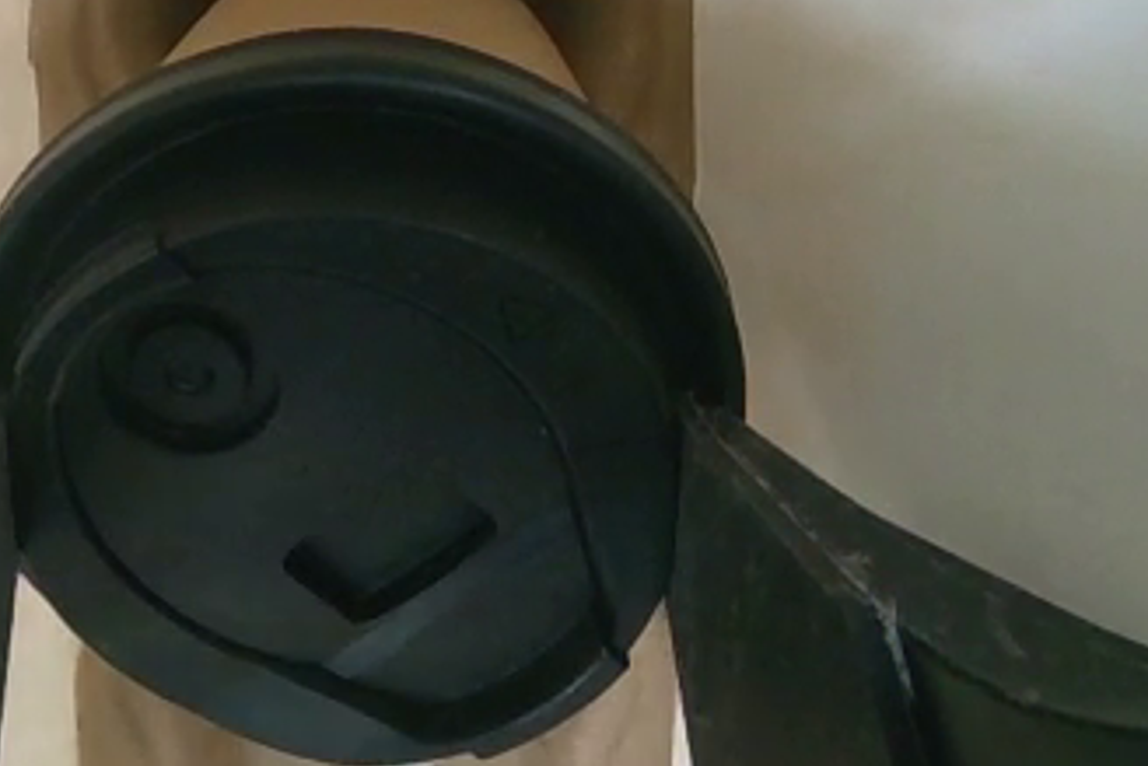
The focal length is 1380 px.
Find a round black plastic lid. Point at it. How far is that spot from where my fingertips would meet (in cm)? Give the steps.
Where the fingertips would meet: pixel (350, 431), depth ≈ 14.9 cm
Round black plastic lid: pixel (351, 323), depth ≈ 13.6 cm
Forward = object depth - fingertip depth = 13.6 - 14.9 = -1.3 cm
Right of the fingertips ≈ 0.0 cm
Down from the fingertips ≈ -1.2 cm
Total distance = √(forward² + right² + down²) = √((-1.3)² + 0.0² + (-1.2)²) = 1.8 cm
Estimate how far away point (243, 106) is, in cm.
13.9
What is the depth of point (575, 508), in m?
0.143
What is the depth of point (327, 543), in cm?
14.7
